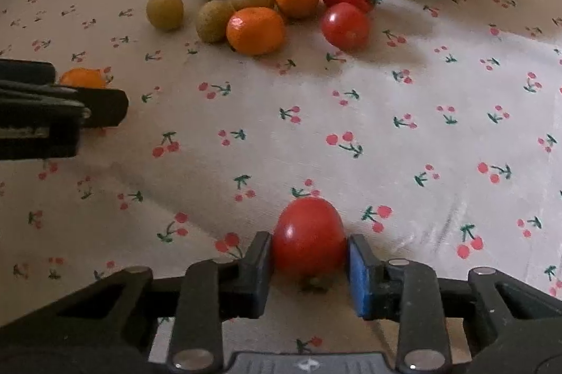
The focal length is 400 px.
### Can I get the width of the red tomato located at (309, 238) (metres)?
My estimate is 0.026 metres.

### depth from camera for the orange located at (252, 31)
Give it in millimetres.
I'd estimate 216 millimetres.

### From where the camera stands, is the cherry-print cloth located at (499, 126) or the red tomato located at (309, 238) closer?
The red tomato is in front.

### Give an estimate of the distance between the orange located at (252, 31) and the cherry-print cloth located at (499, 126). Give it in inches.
roughly 6.0 inches

